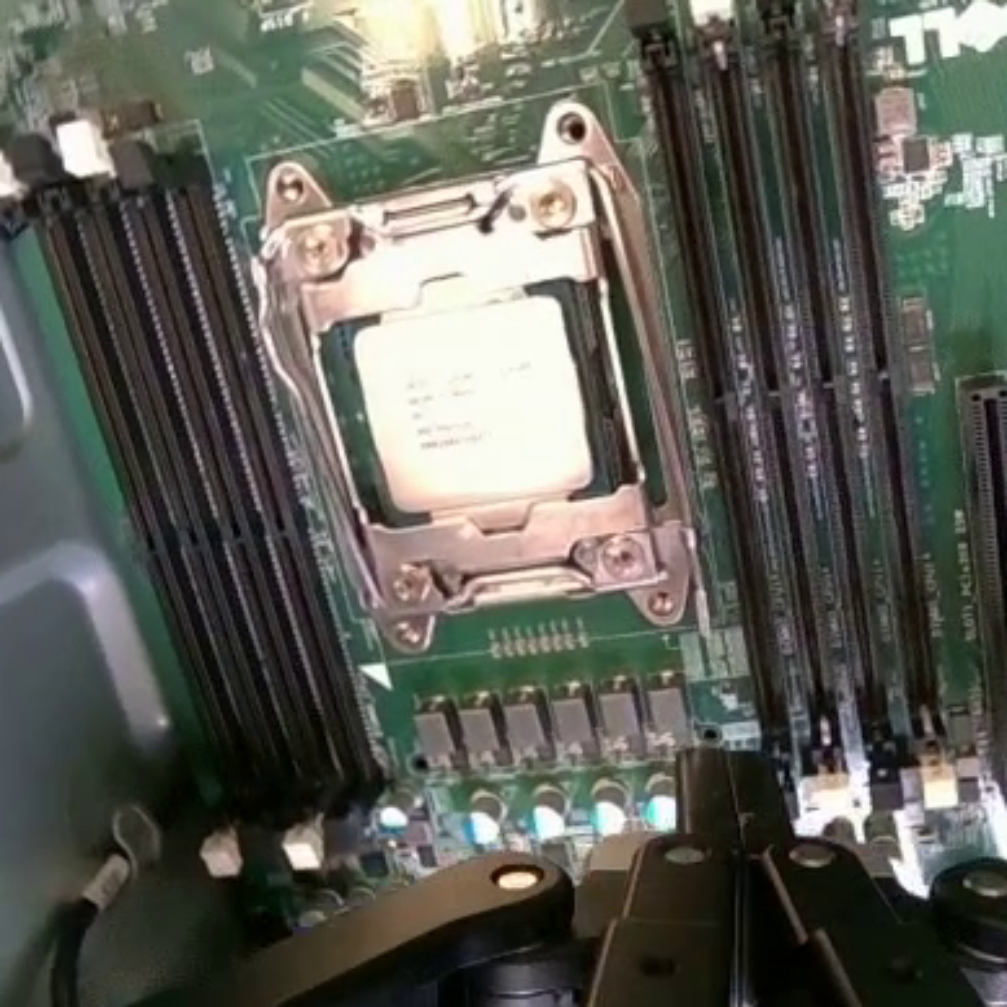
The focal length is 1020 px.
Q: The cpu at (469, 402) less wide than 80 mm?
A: Yes.
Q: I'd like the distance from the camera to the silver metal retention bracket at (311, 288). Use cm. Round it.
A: 19 cm.
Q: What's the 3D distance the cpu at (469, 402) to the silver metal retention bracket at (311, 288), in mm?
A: 37 mm.
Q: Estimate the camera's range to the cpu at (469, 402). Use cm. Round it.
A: 20 cm.
